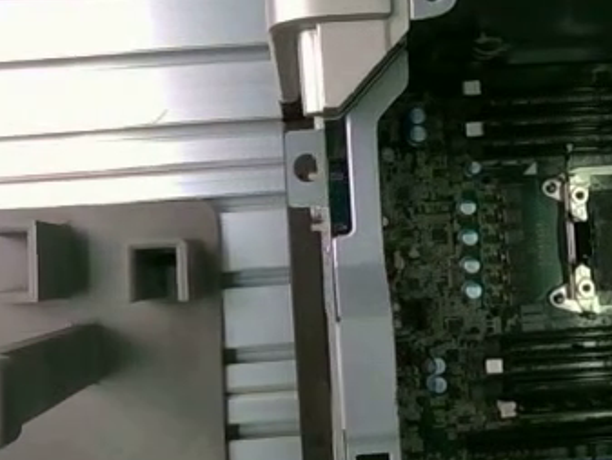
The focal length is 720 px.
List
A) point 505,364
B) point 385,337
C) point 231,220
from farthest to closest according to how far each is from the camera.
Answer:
point 231,220
point 505,364
point 385,337

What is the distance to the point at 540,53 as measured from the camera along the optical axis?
34.8cm

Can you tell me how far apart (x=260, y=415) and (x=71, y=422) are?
0.097 m

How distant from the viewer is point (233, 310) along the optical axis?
0.379 m

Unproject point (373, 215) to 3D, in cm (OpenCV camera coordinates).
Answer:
(2.1, -0.4, 22.6)

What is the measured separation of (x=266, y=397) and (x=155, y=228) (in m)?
0.105

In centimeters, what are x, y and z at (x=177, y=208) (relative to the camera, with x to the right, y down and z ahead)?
(-6.7, -1.1, 37.7)

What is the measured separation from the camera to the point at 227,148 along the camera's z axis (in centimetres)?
38.2

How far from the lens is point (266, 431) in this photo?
14.86 inches

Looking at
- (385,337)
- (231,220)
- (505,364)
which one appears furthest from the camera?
(231,220)

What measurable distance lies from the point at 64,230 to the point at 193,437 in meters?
0.125

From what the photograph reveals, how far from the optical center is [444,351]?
35.9cm

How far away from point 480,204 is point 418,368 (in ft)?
0.288

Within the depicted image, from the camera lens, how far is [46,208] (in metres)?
0.380

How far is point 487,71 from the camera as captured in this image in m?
0.361

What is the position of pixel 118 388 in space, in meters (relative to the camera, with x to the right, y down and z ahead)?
(-0.096, 0.082, 0.373)

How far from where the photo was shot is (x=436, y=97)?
363mm

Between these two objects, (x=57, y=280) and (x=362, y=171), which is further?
(x=57, y=280)

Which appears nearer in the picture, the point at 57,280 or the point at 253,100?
the point at 57,280

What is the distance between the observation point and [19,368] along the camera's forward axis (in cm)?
25.8

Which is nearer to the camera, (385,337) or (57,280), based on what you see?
(385,337)

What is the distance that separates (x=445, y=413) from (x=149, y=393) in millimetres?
151

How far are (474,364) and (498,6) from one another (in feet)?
0.593
